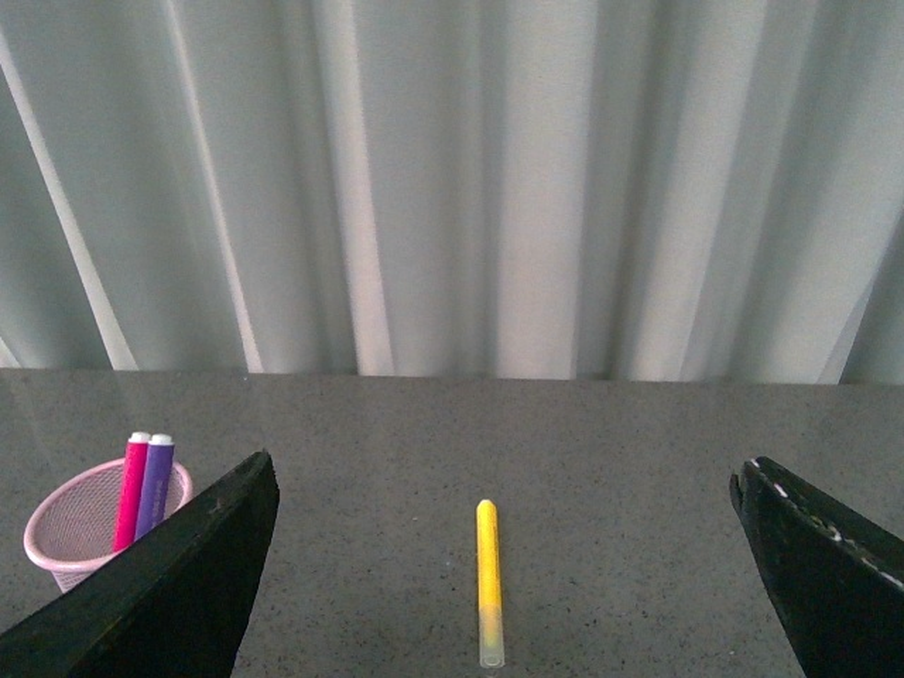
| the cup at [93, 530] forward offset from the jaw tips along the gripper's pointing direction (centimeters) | 18.0 |
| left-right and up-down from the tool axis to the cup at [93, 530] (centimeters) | 24.4 left and 21.9 down |
